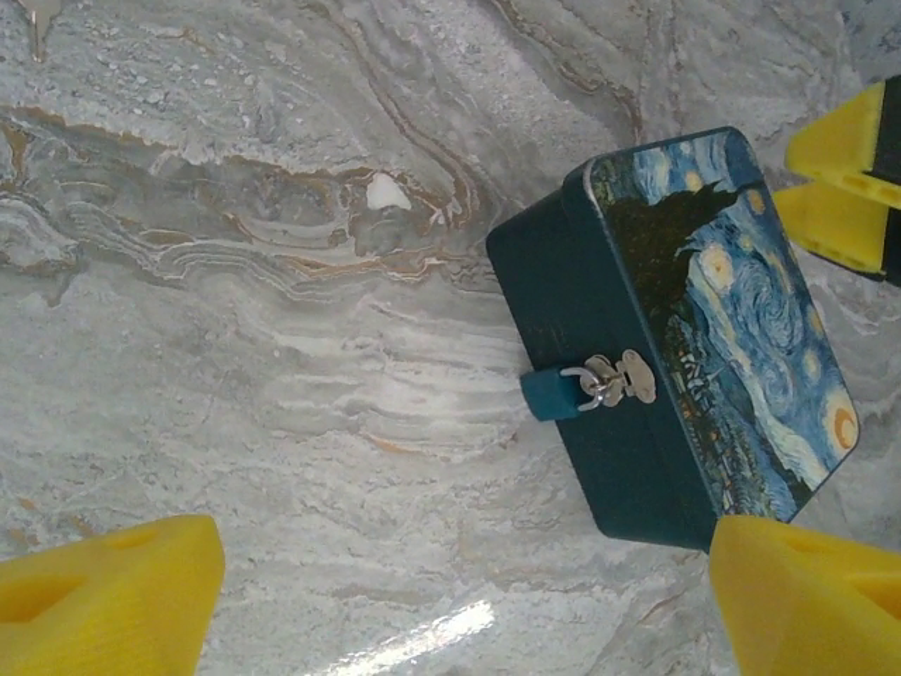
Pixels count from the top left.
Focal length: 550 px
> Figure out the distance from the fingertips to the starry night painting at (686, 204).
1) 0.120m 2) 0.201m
2
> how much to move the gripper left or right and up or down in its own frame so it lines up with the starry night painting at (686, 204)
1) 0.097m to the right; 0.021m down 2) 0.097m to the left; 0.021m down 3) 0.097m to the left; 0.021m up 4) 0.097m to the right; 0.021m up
4
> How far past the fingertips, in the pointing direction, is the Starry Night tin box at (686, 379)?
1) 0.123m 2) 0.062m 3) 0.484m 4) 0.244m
1
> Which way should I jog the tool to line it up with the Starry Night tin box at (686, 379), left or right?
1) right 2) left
1
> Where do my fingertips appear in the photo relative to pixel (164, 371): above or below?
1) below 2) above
1
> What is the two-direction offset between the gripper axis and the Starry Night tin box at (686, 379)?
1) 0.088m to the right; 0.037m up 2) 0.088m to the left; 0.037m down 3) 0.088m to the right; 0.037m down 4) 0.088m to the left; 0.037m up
3
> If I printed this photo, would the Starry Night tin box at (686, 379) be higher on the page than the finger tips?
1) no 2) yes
2
